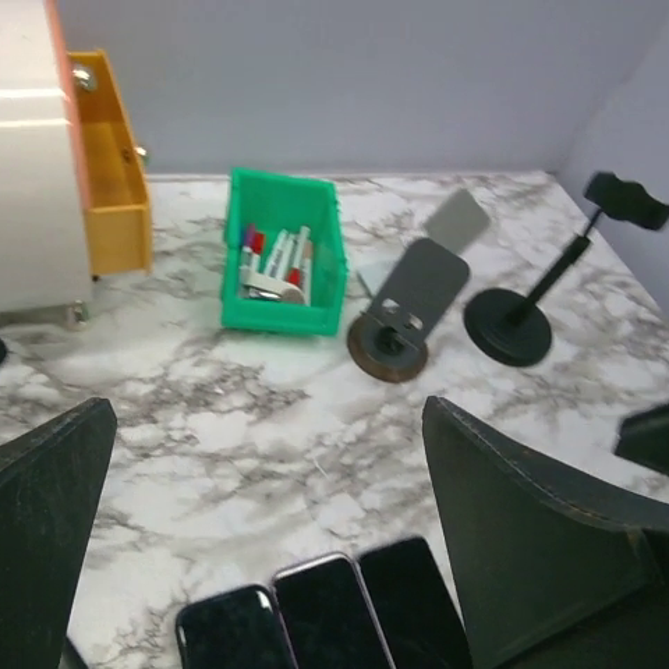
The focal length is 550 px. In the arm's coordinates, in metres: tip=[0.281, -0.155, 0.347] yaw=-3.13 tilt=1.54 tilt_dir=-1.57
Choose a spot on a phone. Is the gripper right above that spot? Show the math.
Phone: at (333, 630)
Going straight down, the gripper lands at: (183, 629)
Error right in the picture: about 0.114 m
Error up in the picture: about 0.004 m
Picture right, in the arm's axes = (cos(yaw), sin(yaw)) = (cos(-3.13), sin(-3.13)) = (-1.000, -0.012)
Picture up, in the arm's axes = (-sin(yaw), cos(yaw)) = (0.012, -1.000)
Move = error right * picture right + error up * picture up = 0.114 * (-1.000, -0.012) + 0.004 * (0.012, -1.000) = (-0.114, -0.005) m
Target = tip + move = (0.281, -0.155) + (-0.114, -0.005) = (0.167, -0.160) m
Length of the move = sqrt((-0.114)^2 + (-0.005)^2) = 0.114 m
Lined up (within 0.02 m)? 0.114 >= 0.02, so no
